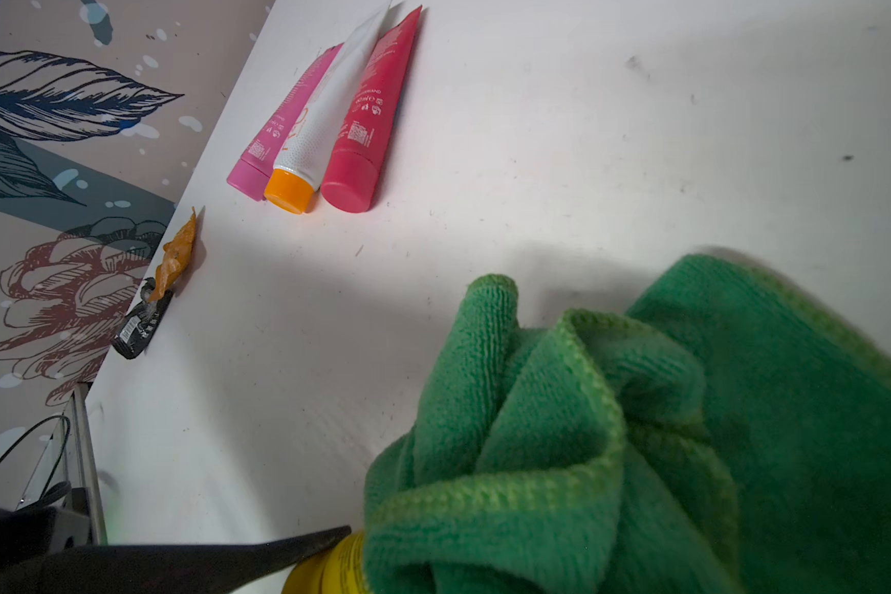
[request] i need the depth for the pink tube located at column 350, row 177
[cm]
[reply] Its depth is about 16.7 centimetres.
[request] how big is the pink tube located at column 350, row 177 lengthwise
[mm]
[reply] I'd say 104 millimetres.
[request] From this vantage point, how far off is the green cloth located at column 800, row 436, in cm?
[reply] Estimated at 6.8 centimetres.
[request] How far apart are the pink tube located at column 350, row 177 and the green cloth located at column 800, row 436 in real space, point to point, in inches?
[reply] Roughly 7.0 inches in a straight line.
